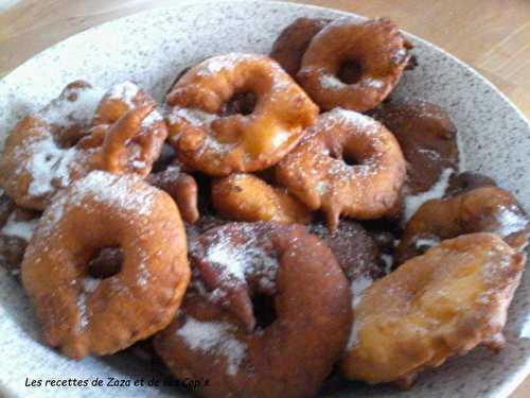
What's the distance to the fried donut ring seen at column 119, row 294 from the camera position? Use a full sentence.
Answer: Judging by eye, the fried donut ring seen at column 119, row 294 is 394 mm from the camera.
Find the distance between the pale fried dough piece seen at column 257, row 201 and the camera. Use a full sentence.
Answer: The distance from the camera to the pale fried dough piece seen at column 257, row 201 is 443 mm.
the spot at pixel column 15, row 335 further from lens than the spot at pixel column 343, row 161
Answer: no
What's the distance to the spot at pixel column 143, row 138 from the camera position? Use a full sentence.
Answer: The spot at pixel column 143, row 138 appears at a camera distance of 440 mm.
